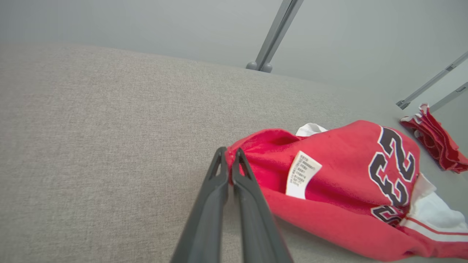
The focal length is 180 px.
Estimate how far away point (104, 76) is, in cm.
24.2
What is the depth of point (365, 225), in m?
0.165
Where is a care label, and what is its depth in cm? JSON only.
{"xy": [306, 166], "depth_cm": 13.3}
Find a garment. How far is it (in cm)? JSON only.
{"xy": [345, 222], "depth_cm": 15.6}
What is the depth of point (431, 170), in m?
0.362
